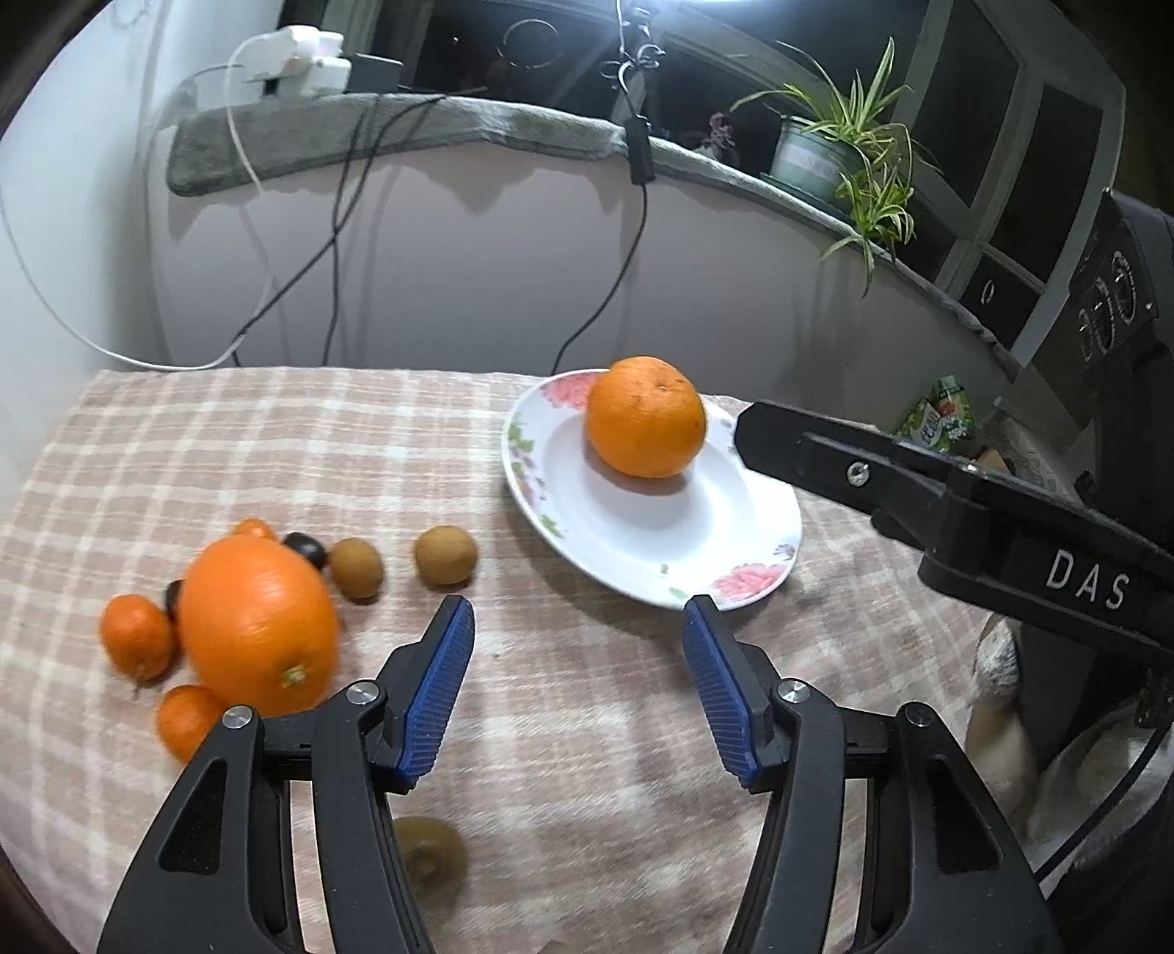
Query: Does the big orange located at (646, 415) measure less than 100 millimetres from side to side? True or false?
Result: True.
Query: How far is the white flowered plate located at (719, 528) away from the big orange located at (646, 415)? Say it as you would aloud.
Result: Eighty-two millimetres.
